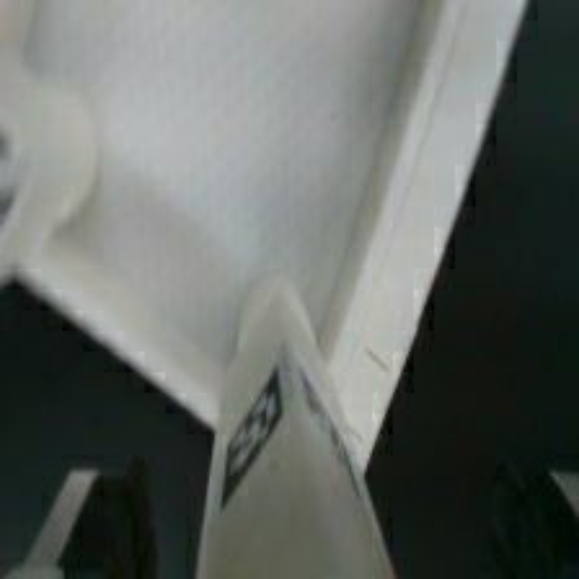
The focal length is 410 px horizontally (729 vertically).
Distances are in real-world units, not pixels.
The distance from pixel [45, 497] to pixel [445, 531] is 0.20 metres.
Straight-line distance, pixel [425, 32] to pixel [6, 164]: 0.15 metres.
The range from the camera to pixel [339, 370] is 0.17 metres.
The z-distance from the camera to pixel [73, 239] is 0.17 metres.
Out of pixel [6, 164] and pixel [445, 531], the one further from the camera is pixel [445, 531].
